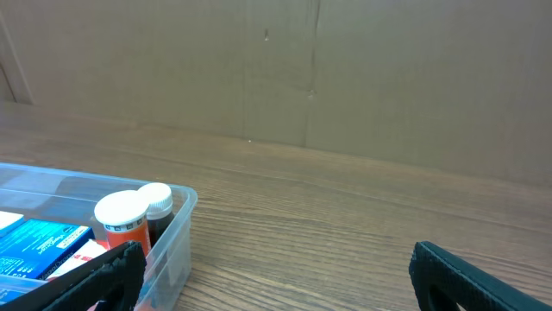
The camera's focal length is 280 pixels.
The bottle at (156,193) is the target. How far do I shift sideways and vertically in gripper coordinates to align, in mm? The alignment correction needed for the bottle at (156,193) in the gripper's own frame is 107 mm left and 66 mm down.
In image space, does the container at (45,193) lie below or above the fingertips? The container at (45,193) appears above the fingertips in the image.
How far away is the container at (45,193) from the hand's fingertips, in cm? 35.5 cm from the fingertips.
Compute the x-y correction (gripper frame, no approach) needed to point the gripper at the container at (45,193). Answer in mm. It's 271 mm left and 107 mm down in the gripper's frame.
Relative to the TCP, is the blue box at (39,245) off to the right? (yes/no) No
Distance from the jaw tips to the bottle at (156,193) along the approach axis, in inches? It's 5.6 in.
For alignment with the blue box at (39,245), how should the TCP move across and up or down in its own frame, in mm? The alignment correction needed for the blue box at (39,245) in gripper coordinates is 252 mm left and 141 mm down.
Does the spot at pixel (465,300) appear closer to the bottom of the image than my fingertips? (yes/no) Yes.
